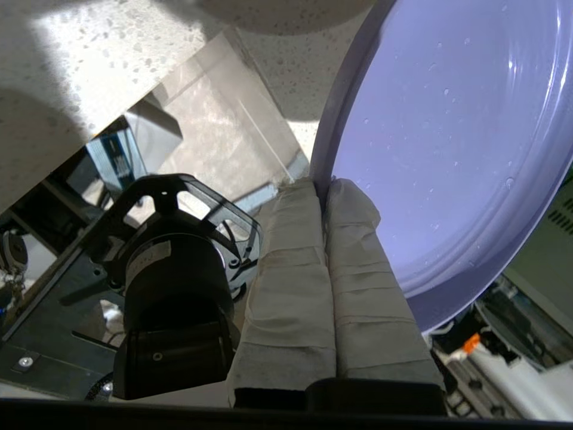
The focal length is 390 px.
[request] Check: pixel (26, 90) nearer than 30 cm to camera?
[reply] Yes.
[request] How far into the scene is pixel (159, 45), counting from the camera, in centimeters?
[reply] Roughly 20.6 cm.
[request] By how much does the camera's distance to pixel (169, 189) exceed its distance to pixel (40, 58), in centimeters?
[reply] Roughly 15.3 cm.
